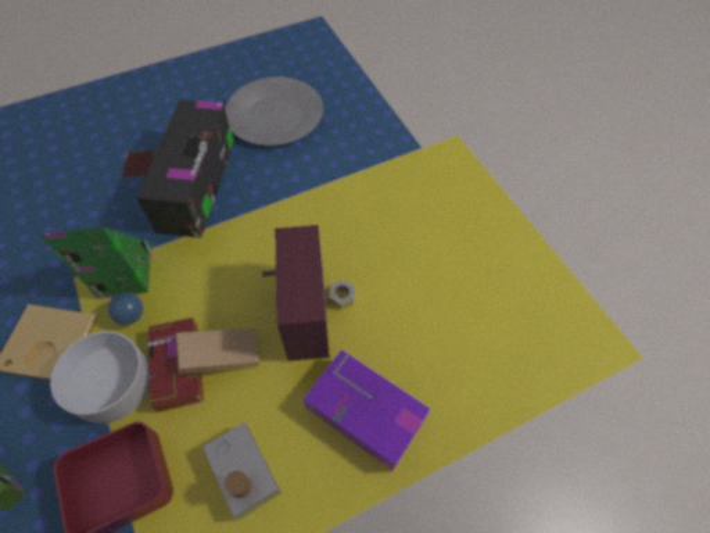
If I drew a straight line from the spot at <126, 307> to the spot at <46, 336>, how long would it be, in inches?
around 4.5 inches
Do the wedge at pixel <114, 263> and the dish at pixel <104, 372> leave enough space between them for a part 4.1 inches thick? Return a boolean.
false
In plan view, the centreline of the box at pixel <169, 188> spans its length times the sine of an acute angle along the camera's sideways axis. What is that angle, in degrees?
around 7 degrees
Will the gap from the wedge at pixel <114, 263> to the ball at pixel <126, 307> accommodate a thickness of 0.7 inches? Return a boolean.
false
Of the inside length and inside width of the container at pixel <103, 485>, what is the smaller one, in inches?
around 3.4 inches
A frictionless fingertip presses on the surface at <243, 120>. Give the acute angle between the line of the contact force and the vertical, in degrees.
around 18 degrees
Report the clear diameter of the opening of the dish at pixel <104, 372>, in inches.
around 3.8 inches
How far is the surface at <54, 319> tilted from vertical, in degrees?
around 90 degrees
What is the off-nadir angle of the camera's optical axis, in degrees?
around 32 degrees
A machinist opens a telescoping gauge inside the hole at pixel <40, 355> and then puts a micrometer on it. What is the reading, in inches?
around 1.5 inches
